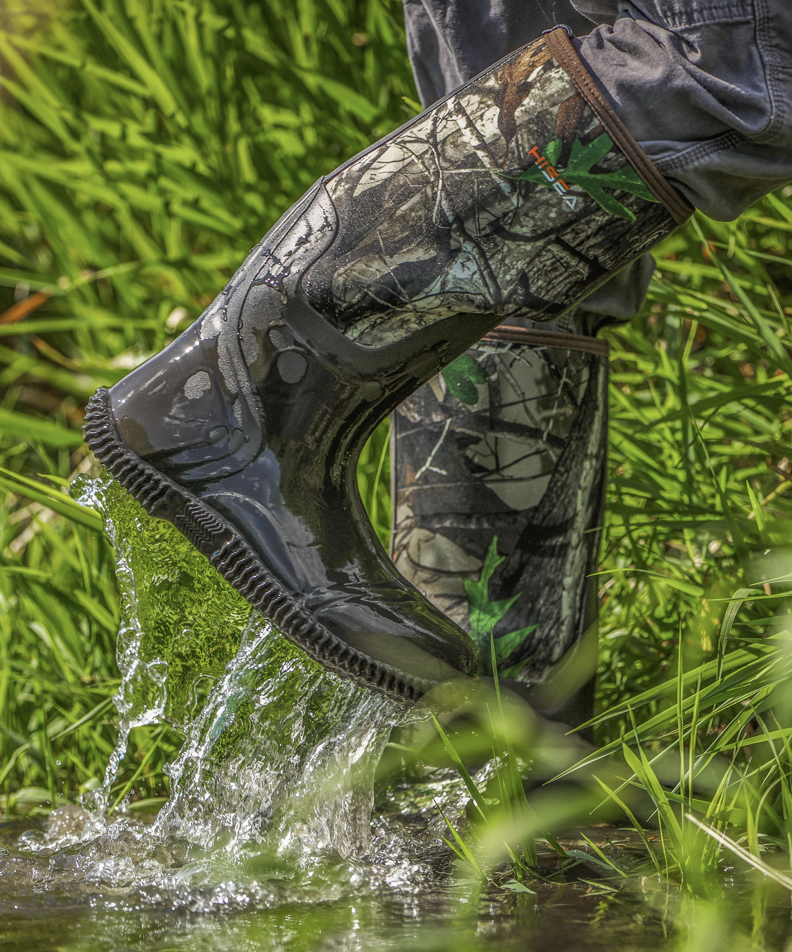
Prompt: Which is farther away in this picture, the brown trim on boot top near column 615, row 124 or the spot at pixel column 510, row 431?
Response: the spot at pixel column 510, row 431

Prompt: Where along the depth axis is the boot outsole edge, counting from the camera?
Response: Depth: 1.128 meters.

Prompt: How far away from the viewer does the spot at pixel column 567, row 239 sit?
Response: Around 1.091 meters.

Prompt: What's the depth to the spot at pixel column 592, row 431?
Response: Roughly 1.358 meters.

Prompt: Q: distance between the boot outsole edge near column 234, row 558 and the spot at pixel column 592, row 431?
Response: Somewhere around 0.384 meters.

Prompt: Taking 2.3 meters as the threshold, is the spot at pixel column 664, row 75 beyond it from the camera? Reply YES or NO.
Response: NO.

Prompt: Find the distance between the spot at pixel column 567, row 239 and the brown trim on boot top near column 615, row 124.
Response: ~0.087 meters

